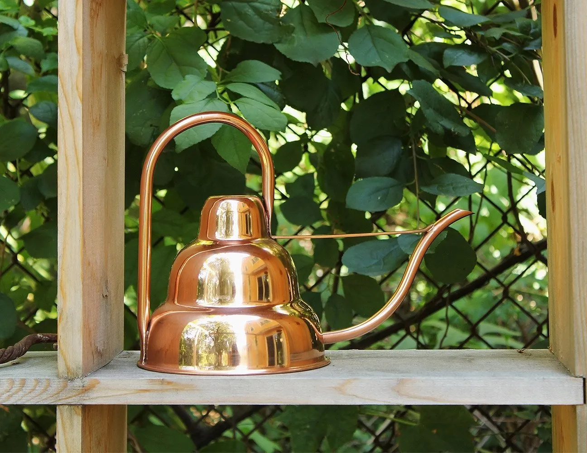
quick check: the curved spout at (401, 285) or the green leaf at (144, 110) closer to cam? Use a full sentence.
Of the two, the curved spout at (401, 285) and the green leaf at (144, 110), the one nearest the camera is the curved spout.
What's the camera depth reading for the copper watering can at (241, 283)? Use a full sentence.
As far as I can tell, the copper watering can at (241, 283) is 87.7cm from the camera.
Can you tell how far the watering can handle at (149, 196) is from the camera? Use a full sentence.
The watering can handle at (149, 196) lies at roughly 92.0cm from the camera.
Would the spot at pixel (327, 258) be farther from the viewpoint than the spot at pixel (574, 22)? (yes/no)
yes
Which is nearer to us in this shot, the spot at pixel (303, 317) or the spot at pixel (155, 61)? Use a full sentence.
Of the two, the spot at pixel (303, 317) and the spot at pixel (155, 61), the one nearest the camera is the spot at pixel (303, 317).
